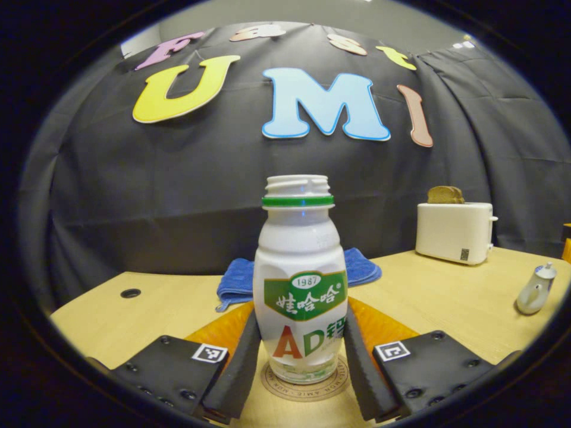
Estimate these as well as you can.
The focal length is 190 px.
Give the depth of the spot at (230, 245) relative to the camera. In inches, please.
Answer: Approximately 17 inches
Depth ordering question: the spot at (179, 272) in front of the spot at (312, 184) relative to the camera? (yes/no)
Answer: No
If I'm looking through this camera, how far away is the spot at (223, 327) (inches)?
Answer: Approximately 4 inches
